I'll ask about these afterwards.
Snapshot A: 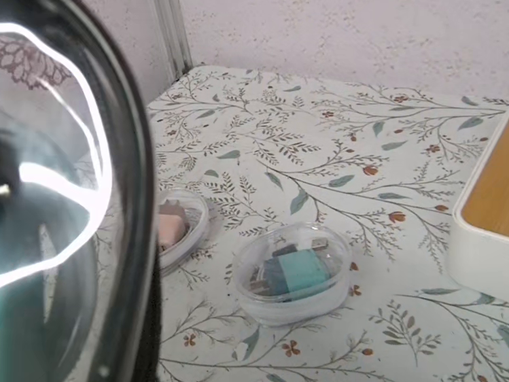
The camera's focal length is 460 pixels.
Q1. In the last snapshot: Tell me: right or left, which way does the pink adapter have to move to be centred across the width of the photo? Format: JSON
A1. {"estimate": "right"}

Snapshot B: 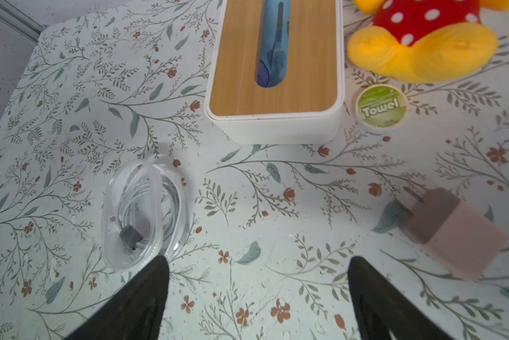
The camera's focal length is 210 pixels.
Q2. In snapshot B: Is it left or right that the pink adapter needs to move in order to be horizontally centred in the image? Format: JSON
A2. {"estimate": "left"}

